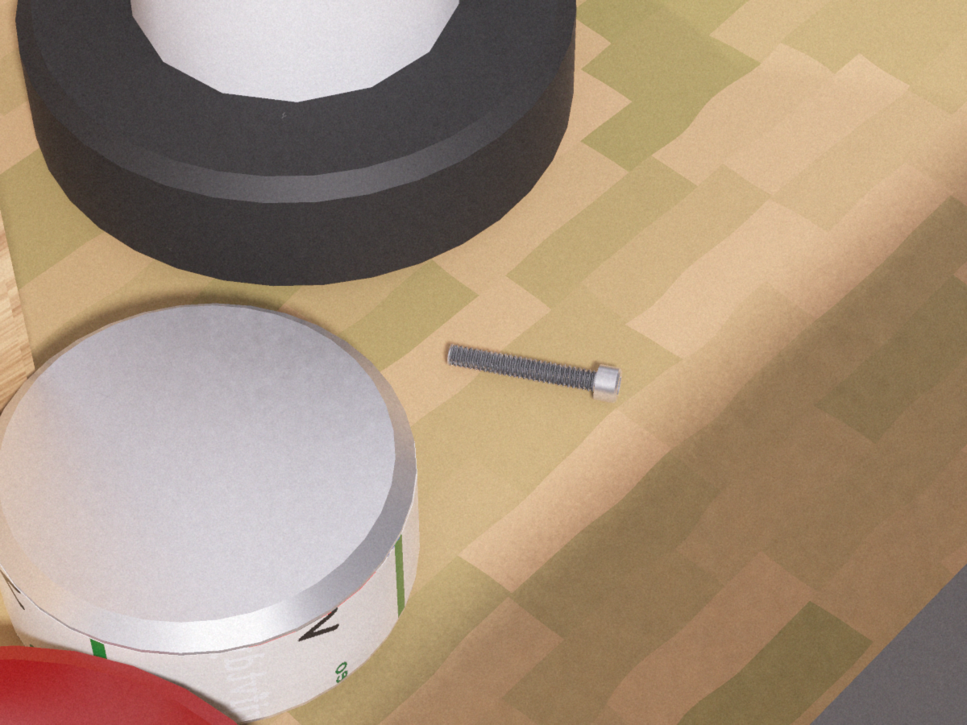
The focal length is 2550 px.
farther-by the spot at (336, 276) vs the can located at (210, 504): 7cm
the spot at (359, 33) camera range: 55cm
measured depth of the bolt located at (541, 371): 55cm
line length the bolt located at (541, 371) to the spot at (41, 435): 11cm
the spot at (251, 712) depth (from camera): 49cm
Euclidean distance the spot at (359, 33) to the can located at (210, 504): 12cm
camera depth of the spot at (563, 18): 58cm
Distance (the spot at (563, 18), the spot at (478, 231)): 5cm
